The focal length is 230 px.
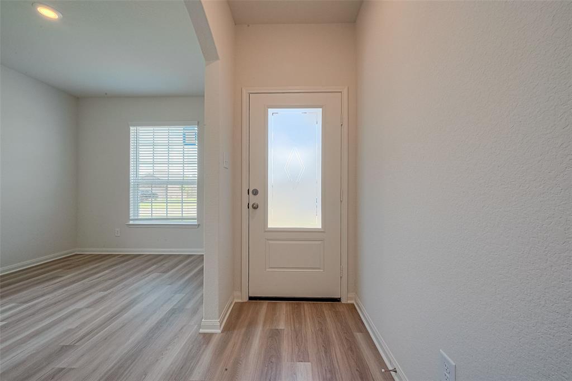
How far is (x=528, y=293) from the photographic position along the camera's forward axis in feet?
1.86

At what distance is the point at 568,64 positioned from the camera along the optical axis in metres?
0.49

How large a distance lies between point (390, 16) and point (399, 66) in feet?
1.32

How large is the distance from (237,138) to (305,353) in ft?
6.02

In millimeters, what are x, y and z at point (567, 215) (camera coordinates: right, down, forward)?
(592, 52, 495)

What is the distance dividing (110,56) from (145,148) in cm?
155

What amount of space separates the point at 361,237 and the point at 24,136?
4.69 meters

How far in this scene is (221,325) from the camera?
1797mm

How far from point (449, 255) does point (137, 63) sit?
12.6 ft

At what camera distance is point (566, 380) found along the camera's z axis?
1.62 feet

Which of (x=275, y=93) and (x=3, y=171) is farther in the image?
(x=3, y=171)

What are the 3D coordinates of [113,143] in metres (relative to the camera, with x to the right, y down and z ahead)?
(-3.03, -0.82, 4.11)

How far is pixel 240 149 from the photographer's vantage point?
90.0 inches

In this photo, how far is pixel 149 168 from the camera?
412 centimetres

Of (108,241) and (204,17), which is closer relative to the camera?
(204,17)

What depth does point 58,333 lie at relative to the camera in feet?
5.70

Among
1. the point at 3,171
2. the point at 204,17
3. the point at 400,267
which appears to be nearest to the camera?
the point at 400,267

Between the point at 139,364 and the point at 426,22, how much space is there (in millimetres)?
2352

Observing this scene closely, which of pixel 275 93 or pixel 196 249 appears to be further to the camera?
pixel 196 249

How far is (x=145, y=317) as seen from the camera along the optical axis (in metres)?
1.98

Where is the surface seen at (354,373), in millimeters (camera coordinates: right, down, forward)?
(393, 1043, 1339)

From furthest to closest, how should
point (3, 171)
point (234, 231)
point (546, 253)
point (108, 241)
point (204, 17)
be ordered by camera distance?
point (108, 241) → point (3, 171) → point (234, 231) → point (204, 17) → point (546, 253)

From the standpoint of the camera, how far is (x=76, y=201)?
412 centimetres
